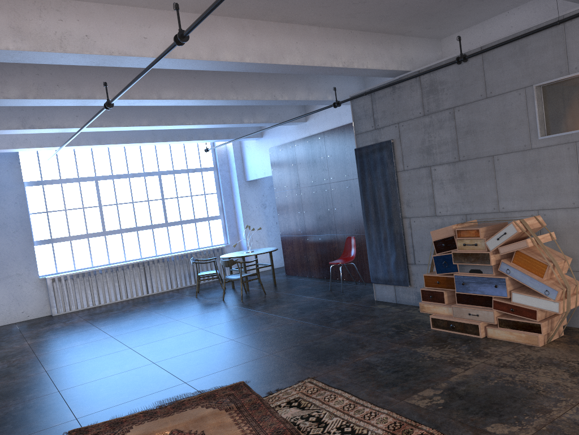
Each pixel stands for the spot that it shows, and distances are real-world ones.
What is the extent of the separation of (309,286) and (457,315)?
188 inches

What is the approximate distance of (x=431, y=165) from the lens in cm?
691

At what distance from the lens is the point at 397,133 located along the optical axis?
7.34 metres

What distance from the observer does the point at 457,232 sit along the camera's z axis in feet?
18.8

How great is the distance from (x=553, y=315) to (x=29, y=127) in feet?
25.8

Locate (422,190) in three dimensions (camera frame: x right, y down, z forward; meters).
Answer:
(1.59, -0.54, 7.10)

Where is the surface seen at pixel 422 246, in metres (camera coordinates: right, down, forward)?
(1.61, 0.26, 7.26)

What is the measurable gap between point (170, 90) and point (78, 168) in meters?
5.69

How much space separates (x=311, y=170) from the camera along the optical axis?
36.0ft

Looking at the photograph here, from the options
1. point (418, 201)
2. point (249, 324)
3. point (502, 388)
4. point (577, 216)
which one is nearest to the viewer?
point (502, 388)

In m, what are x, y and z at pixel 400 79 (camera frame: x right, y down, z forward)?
(1.28, -2.12, 7.15)

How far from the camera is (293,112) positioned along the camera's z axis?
10726mm

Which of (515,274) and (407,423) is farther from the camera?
(515,274)

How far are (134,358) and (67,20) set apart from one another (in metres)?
4.19

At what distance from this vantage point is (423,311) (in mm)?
6419

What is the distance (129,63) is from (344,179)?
551cm

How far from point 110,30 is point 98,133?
231 inches

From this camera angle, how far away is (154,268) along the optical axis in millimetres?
12296

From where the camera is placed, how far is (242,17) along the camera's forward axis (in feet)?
18.9

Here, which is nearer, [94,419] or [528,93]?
[94,419]

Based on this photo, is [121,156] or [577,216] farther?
[121,156]

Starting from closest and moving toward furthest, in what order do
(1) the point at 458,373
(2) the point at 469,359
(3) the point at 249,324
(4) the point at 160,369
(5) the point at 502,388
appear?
(5) the point at 502,388 → (1) the point at 458,373 → (2) the point at 469,359 → (4) the point at 160,369 → (3) the point at 249,324

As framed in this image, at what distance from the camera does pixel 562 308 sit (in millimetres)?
4930
